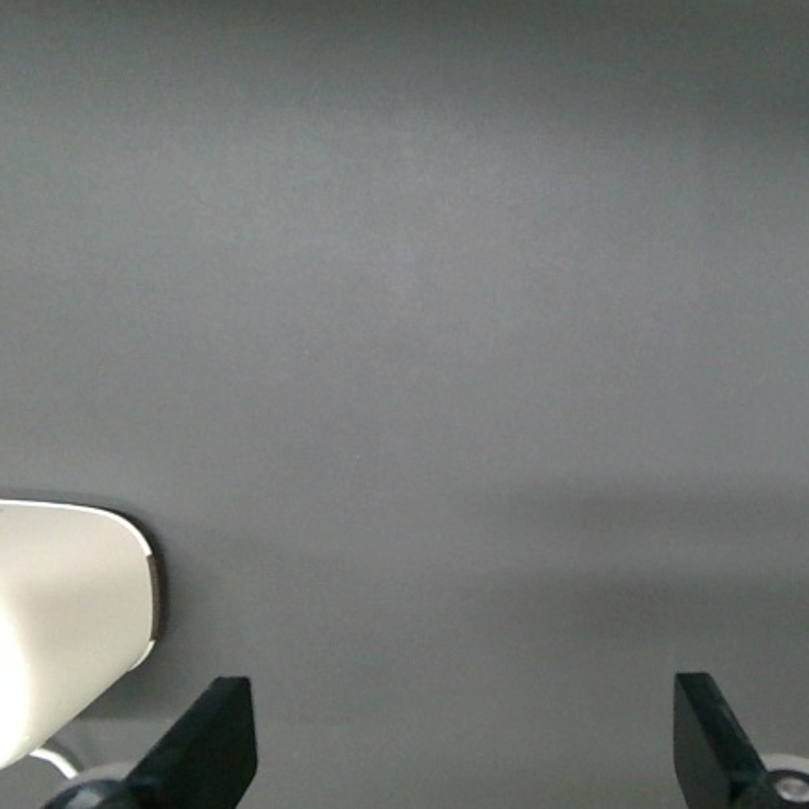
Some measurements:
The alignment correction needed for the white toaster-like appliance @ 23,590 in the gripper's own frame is 280 mm to the left and 44 mm down.
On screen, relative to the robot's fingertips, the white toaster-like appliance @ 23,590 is higher.
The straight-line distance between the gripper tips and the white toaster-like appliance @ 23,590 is 382 mm.
